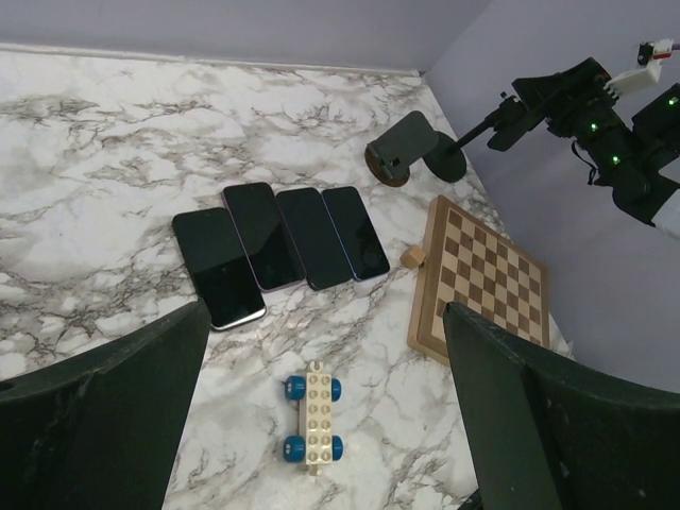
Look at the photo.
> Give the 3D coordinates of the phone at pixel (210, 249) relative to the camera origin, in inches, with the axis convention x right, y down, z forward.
[-6.1, -0.5, 19.2]
